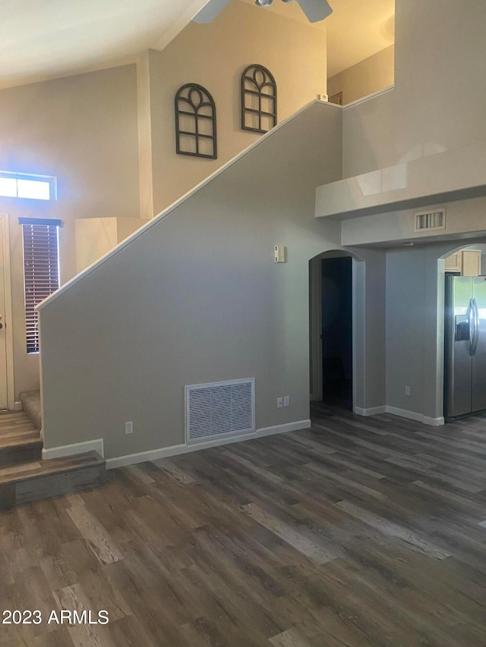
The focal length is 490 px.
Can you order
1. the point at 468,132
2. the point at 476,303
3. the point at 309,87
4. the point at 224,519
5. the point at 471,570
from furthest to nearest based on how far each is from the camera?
the point at 309,87 > the point at 476,303 > the point at 468,132 > the point at 224,519 > the point at 471,570

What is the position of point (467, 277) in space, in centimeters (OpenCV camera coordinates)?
(274, -56, 596)

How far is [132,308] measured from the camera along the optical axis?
15.0 ft

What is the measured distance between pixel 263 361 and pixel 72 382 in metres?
2.05

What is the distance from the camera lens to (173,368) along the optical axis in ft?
15.8

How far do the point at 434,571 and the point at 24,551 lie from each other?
99.2 inches

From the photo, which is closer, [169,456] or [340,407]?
[169,456]

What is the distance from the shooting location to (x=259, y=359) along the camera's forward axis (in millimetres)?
5379

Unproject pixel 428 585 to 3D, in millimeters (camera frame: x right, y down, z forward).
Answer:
(1028, 1451, 2707)

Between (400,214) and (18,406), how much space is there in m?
4.67

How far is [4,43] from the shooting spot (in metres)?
4.12

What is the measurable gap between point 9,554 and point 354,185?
442 centimetres

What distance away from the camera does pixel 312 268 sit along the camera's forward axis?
7.03 m

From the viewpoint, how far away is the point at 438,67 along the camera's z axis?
4.64m

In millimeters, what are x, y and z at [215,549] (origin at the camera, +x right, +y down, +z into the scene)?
(-177, 1447, 3125)

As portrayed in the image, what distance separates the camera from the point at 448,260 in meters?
5.90

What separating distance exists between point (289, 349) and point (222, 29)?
431 centimetres

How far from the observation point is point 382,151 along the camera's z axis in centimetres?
529

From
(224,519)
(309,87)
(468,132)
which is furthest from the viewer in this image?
(309,87)

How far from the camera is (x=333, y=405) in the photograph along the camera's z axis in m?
6.91

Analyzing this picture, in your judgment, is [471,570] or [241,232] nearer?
[471,570]

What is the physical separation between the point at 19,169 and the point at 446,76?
450 centimetres

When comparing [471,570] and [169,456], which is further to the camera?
[169,456]
